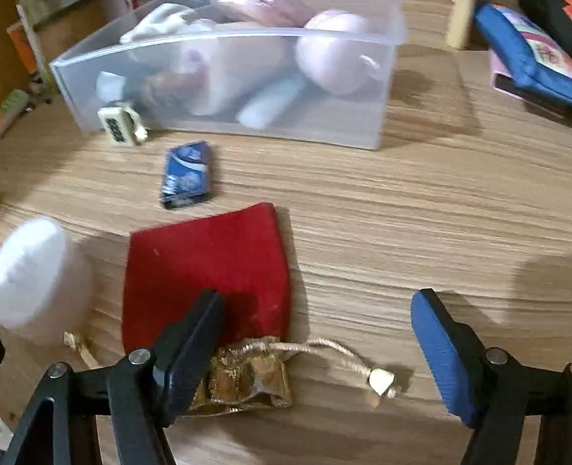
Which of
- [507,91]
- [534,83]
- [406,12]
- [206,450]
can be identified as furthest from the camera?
[406,12]

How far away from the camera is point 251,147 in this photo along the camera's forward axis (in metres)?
0.190

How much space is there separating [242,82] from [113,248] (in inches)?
4.63

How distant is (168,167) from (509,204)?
20.3 cm

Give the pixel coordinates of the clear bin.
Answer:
(331, 123)

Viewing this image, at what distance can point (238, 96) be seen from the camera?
16.9 centimetres

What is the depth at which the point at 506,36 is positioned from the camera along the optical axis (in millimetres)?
180

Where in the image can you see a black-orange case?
(571, 17)

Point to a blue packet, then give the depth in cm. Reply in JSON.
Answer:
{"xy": [189, 175], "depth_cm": 16.9}

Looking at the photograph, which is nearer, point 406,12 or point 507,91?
point 507,91

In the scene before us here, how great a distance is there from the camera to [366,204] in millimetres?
154

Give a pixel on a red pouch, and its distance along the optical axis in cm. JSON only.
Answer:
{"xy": [206, 263], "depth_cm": 13.7}

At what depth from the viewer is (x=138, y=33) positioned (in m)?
0.165

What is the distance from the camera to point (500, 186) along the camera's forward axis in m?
0.152

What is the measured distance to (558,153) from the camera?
0.165 m

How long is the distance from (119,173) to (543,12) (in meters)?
0.399

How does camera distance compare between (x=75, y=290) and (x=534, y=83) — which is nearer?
(x=75, y=290)

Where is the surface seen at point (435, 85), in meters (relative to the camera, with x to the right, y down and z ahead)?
(0.127, -0.127, 0.223)

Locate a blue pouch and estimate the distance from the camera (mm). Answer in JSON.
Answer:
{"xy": [542, 67], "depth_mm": 149}

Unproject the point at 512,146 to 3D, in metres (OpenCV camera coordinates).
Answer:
(0.161, -0.060, 0.172)

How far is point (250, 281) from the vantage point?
0.129 metres

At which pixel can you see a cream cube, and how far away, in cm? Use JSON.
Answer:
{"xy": [119, 123], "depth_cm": 18.8}
